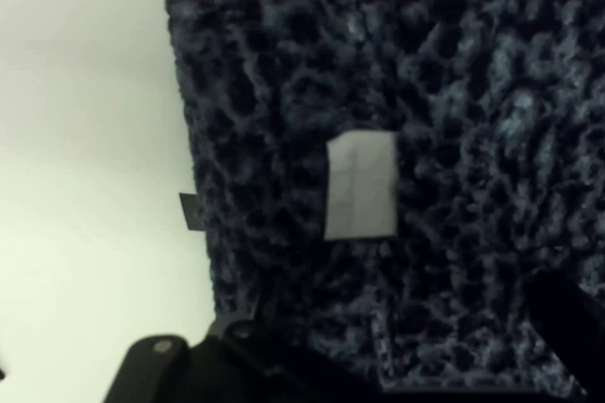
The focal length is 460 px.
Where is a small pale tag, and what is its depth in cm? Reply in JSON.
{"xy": [361, 184], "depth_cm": 13.9}
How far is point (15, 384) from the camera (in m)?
0.232
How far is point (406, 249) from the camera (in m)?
0.149
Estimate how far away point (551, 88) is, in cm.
13.9
